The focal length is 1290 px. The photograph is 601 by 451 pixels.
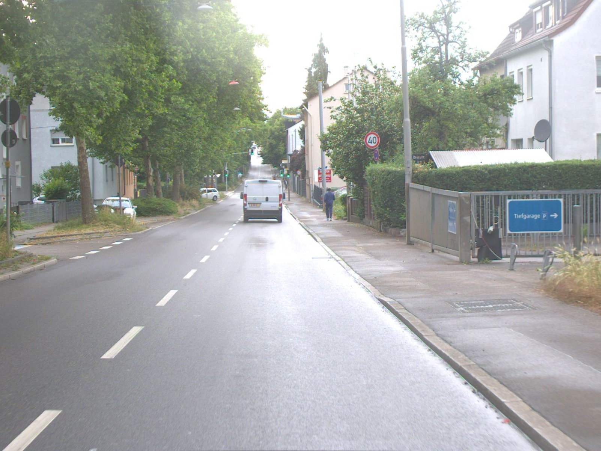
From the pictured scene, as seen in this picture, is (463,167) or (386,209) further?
(386,209)

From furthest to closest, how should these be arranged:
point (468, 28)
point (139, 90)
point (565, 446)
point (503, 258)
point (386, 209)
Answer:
point (139, 90) > point (468, 28) > point (386, 209) > point (503, 258) > point (565, 446)

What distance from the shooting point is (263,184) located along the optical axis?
6611 cm

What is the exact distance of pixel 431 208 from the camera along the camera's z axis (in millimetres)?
35700

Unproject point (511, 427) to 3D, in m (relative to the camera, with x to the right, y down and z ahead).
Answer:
(1.45, 1.38, 8.84)

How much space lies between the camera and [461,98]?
45890mm

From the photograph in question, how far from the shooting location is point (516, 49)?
58.9 meters

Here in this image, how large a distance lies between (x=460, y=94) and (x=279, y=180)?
69.2ft

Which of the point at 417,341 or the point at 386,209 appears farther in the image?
the point at 386,209

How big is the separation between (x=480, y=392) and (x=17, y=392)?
374cm

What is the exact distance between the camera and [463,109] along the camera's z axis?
45106mm

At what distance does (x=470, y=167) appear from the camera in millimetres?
41321

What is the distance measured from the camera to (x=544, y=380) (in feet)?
34.3

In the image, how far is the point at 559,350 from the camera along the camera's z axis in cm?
1214

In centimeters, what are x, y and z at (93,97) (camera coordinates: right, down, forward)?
(-689, -421, 4270)

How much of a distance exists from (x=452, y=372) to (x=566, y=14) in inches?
1624

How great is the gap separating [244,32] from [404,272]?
173 feet

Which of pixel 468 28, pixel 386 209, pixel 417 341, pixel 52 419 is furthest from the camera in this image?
pixel 468 28

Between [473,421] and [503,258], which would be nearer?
[473,421]

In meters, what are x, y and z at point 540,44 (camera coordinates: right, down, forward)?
(9.51, -7.15, 51.17)

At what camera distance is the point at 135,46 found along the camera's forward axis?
45026 mm

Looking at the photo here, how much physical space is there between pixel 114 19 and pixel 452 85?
40.1 feet

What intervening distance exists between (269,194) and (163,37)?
707 inches
